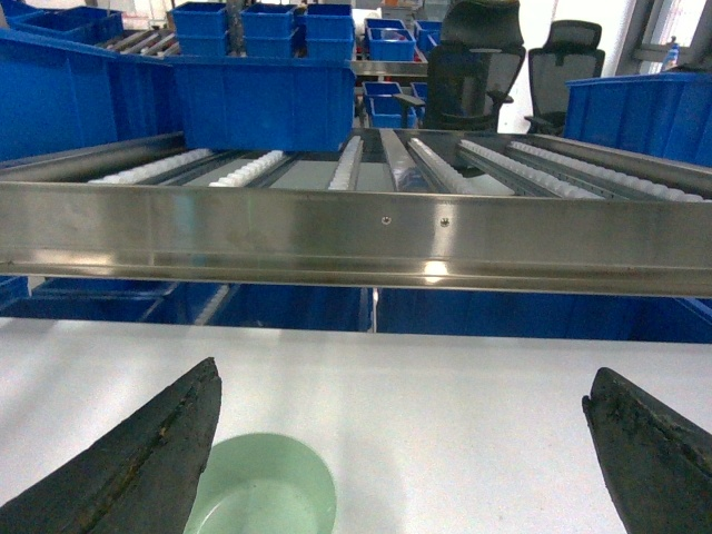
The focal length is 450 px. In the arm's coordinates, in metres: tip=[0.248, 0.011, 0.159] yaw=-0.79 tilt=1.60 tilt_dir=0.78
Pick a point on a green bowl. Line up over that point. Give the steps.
Green bowl: pixel (263, 490)
Going straight down, the gripper lands: below the picture
Error right in the picture ≈ -0.090 m
Error up in the picture ≈ 0.149 m
Picture right, in the arm's axes = (cos(yaw), sin(yaw)) = (cos(-0.79), sin(-0.79)) = (0.704, -0.710)
Picture up, in the arm's axes = (-sin(yaw), cos(yaw)) = (0.710, 0.704)
Move = error right · picture right + error up · picture up = -0.090 · (0.704, -0.710) + 0.149 · (0.710, 0.704) = (0.042, 0.169) m
Target = tip + move = (0.248, 0.011) + (0.042, 0.169) = (0.290, 0.180) m
Length of the move = √(0.042² + 0.169²) = 0.174 m
Lined up already (within 0.02 m)? 0.174 ≥ 0.02, so no
